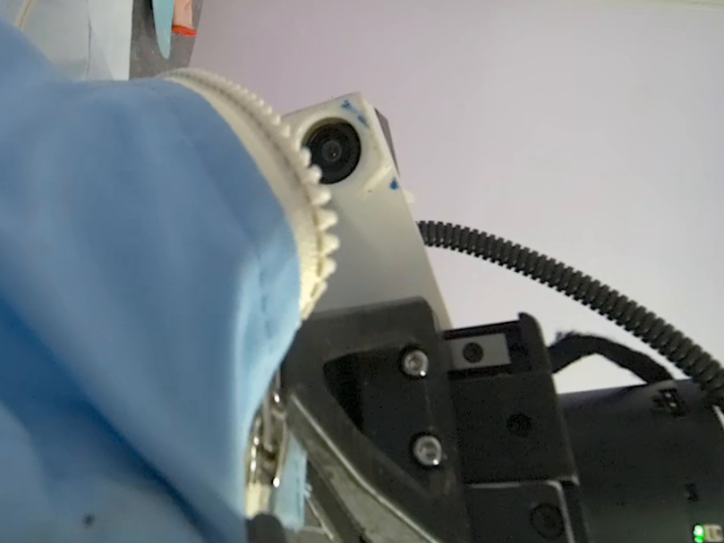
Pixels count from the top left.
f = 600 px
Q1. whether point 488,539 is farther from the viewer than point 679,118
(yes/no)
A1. no

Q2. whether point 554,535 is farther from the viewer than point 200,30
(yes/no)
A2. no

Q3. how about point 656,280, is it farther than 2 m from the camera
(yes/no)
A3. no

